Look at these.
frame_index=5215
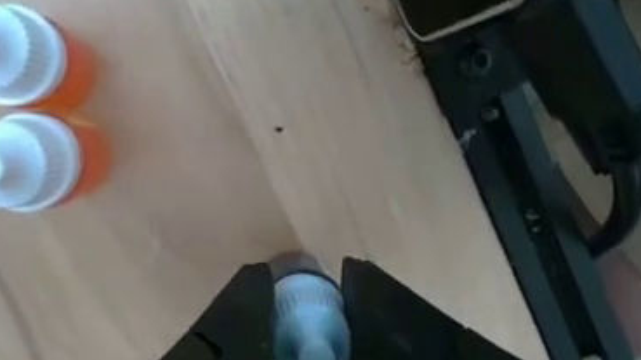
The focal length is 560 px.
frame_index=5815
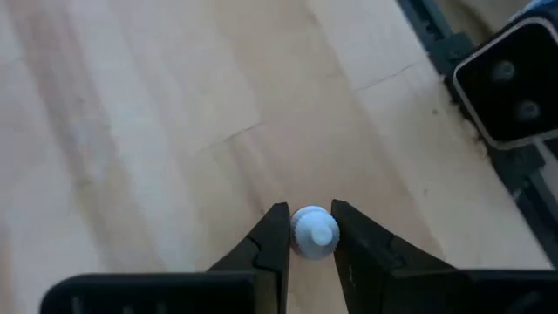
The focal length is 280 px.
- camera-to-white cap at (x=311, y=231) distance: 8.8 cm
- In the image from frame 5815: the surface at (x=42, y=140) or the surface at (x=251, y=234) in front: The surface at (x=251, y=234)
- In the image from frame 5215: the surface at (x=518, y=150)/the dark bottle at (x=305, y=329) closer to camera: The dark bottle at (x=305, y=329)
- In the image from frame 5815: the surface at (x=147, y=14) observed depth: 14.4 cm
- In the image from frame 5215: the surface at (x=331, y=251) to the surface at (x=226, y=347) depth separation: 6.8 cm
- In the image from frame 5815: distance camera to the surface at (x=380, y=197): 13.3 cm
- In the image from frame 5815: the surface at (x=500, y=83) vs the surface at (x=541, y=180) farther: The surface at (x=541, y=180)
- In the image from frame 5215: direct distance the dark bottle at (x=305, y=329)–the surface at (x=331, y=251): 4.6 cm
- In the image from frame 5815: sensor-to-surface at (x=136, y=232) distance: 12.6 cm
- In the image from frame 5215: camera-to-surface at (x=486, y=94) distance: 14.0 cm
